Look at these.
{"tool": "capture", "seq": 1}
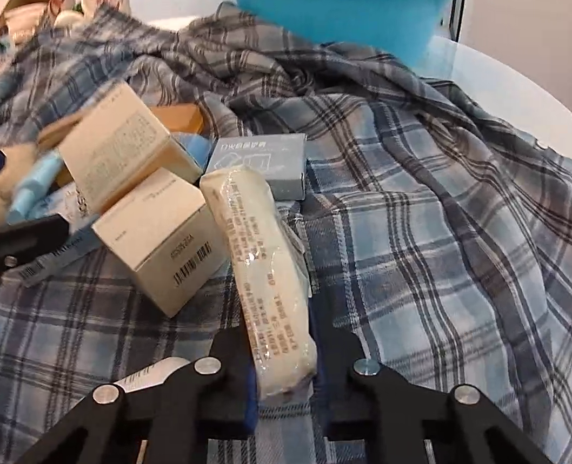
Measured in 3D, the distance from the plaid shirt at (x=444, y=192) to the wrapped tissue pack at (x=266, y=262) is 15cm.
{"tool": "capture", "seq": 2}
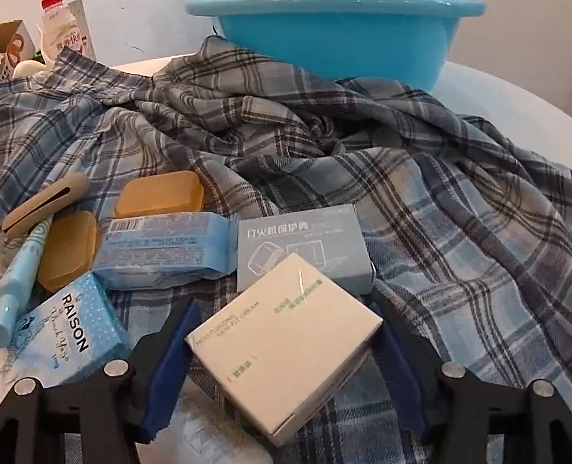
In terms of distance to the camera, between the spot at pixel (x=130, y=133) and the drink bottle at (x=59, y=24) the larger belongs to the drink bottle at (x=59, y=24).
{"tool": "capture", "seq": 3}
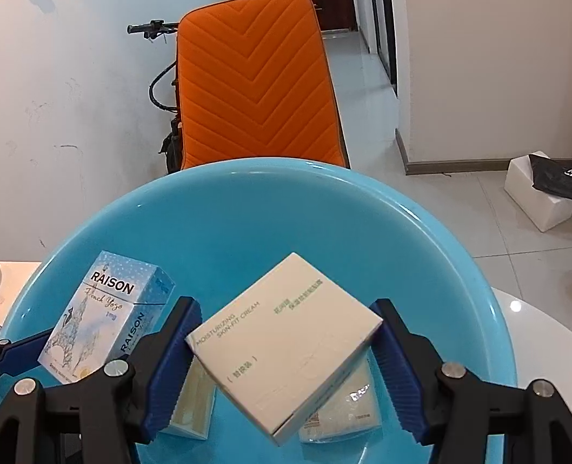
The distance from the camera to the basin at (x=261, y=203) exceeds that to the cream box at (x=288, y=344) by 14cm.
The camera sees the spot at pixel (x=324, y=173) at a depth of 21cm.
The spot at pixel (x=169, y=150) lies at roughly 147cm from the camera.
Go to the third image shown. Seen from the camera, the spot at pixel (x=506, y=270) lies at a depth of 100cm.
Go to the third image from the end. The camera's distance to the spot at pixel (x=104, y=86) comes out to 34cm.
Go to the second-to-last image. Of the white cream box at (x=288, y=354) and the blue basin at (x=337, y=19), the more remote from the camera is the blue basin.
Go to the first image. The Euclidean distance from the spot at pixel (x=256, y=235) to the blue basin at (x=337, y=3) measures 23cm.
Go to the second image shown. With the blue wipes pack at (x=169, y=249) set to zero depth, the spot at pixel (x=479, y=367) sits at -5cm.
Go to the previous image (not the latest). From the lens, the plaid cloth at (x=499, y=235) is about 17cm away.
